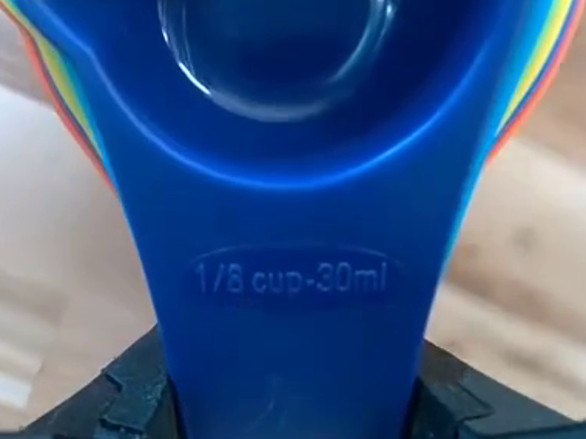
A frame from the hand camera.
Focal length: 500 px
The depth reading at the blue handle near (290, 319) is 70 millimetres.
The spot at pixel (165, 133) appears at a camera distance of 60 millimetres.
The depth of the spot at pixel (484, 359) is 154 millimetres.
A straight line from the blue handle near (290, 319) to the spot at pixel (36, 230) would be 95 millimetres long.
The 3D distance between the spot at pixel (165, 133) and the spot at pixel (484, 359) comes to 129 millimetres.
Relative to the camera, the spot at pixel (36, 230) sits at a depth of 131 millimetres.
